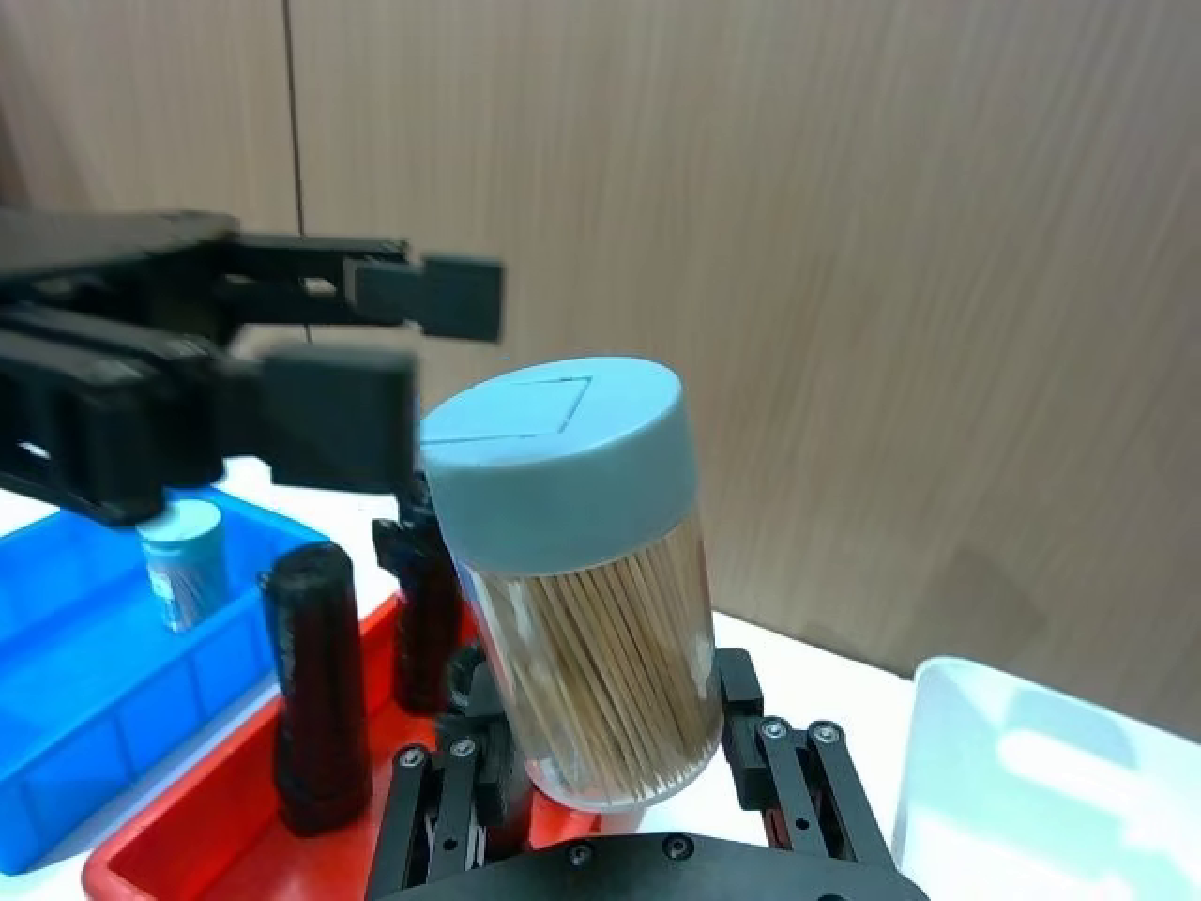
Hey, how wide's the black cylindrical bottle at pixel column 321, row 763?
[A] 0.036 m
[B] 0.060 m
[A]
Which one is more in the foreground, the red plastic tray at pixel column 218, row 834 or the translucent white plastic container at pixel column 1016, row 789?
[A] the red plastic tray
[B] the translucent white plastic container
[A]
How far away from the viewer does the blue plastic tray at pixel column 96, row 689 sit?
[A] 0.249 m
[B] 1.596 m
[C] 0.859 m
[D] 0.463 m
[D]
